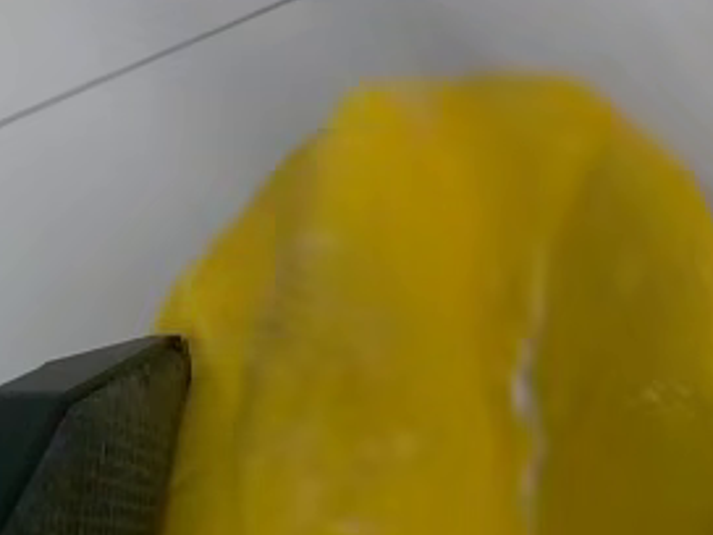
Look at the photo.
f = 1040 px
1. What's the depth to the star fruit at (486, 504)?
3.4 inches
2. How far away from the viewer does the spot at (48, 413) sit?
3.0 inches
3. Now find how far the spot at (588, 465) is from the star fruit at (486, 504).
0.4 inches
